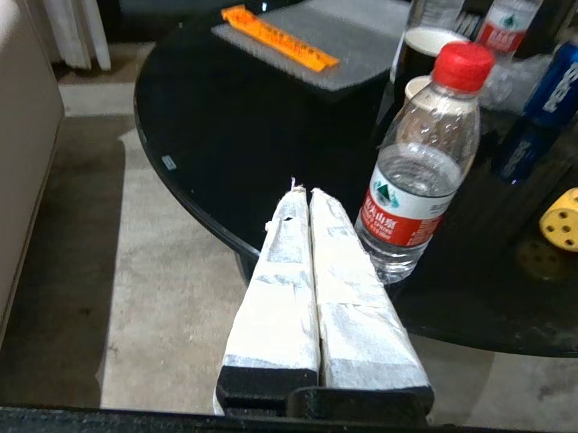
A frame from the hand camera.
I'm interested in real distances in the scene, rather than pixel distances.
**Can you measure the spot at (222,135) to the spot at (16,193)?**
16.3 inches

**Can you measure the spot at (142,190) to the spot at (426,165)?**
35.5 inches

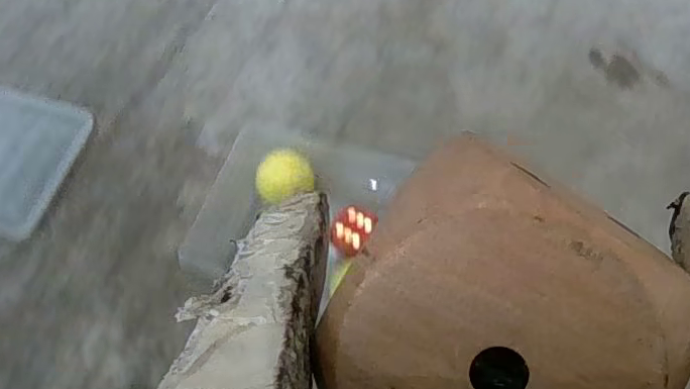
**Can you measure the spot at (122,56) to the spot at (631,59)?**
26.5 inches

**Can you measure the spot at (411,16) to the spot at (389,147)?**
7.8 inches

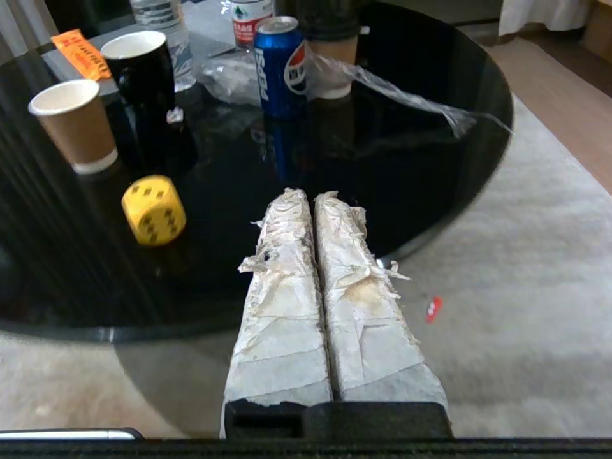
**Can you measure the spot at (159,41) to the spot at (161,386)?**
23.4 inches

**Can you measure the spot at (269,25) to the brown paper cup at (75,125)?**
10.4 inches

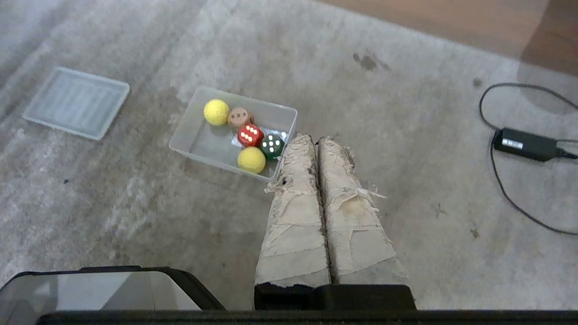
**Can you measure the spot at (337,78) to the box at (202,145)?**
15.7 inches

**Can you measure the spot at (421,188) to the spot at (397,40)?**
16.8 inches

